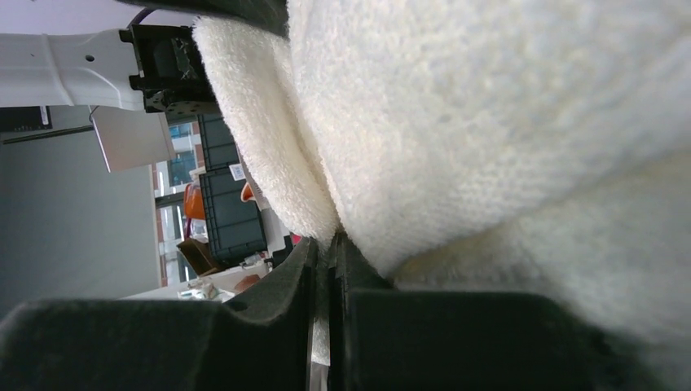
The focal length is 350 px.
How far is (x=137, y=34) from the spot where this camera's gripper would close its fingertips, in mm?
318

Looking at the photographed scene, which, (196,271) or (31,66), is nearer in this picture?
(31,66)

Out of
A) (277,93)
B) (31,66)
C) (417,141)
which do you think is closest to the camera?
(417,141)

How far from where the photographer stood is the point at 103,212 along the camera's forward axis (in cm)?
273.0

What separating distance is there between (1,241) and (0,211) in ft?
0.761

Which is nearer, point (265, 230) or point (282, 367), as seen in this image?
point (282, 367)

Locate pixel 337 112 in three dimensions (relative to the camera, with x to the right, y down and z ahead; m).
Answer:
(-0.003, -0.027, 0.110)

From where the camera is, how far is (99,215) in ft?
8.918

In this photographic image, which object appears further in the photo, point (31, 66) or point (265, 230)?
point (265, 230)

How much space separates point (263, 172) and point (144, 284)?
3.005 meters

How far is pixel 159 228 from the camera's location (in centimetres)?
277.9

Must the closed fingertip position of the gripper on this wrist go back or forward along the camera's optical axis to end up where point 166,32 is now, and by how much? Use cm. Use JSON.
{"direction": "forward", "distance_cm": 20.0}

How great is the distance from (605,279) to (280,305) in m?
0.060

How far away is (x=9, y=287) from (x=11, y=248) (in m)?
0.281

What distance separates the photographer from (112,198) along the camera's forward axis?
9.075 ft

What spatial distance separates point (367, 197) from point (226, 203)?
2529mm

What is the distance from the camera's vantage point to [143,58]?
33.6cm

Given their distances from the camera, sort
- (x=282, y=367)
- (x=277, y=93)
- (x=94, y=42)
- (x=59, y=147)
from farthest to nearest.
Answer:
(x=59, y=147) → (x=94, y=42) → (x=277, y=93) → (x=282, y=367)

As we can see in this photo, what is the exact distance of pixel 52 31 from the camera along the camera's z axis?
0.587 meters

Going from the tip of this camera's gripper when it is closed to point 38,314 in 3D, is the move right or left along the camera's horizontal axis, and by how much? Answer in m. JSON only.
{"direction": "left", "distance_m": 0.020}

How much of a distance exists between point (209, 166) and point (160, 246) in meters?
0.768

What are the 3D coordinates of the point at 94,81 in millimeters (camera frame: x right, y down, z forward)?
(-235, -110, 326)

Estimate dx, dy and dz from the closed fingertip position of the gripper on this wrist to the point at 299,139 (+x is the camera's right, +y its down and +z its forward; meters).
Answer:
(-0.011, -0.042, 0.000)

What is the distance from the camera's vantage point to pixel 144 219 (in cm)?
276.8

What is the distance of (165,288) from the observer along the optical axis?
2668mm

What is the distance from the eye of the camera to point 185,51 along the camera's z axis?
1.172 ft

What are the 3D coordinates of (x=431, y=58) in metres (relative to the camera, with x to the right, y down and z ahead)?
(0.018, -0.029, 0.073)
